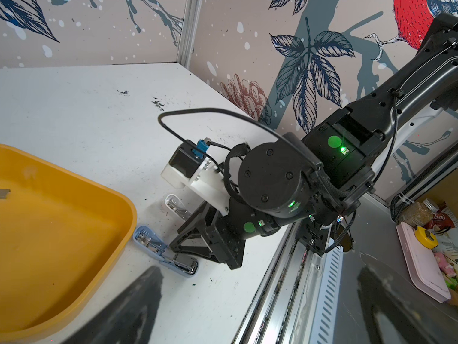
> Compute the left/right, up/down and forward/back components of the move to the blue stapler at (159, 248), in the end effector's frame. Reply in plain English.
In the end effector's own frame, reaching the blue stapler at (159, 248) takes a move of 0.151 m left, 0.168 m down and 0.163 m forward.
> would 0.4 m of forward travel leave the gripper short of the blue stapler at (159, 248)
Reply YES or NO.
NO
